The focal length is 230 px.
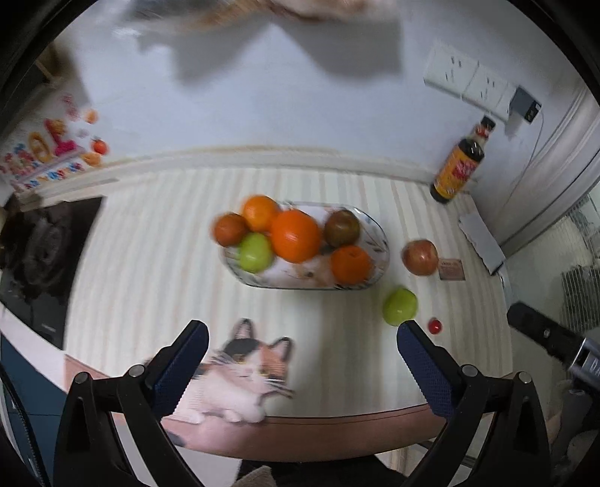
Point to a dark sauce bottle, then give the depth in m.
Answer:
(459, 165), 0.362 m

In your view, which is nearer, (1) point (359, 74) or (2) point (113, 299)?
(1) point (359, 74)

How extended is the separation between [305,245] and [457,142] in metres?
0.411

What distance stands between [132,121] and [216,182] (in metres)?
0.247

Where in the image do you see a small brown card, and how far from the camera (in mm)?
[452,269], 393 mm

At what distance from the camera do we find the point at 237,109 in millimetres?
348

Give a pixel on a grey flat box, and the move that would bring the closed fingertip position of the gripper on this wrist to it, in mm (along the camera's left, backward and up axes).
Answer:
[482, 240], offset (-424, -284, 68)

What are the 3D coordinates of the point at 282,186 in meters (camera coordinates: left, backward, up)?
(0.039, -0.447, 0.137)

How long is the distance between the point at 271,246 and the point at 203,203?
0.195m

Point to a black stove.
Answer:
(41, 255)

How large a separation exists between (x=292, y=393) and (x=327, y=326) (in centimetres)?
11.6

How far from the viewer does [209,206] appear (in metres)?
0.417

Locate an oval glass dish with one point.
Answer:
[381, 240]

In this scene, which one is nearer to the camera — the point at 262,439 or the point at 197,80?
the point at 262,439

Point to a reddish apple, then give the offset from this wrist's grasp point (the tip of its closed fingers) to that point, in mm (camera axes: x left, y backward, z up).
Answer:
(421, 257), offset (-197, -210, 31)

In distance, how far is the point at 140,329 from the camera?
0.304 m

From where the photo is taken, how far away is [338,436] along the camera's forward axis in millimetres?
258

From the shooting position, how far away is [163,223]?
0.394 metres

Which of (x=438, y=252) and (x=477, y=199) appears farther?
(x=477, y=199)

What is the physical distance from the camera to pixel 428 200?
466 millimetres

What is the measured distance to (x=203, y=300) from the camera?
1.108ft

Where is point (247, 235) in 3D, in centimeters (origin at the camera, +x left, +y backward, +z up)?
(8.1, -33.7, 2.9)

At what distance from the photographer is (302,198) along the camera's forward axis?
437mm
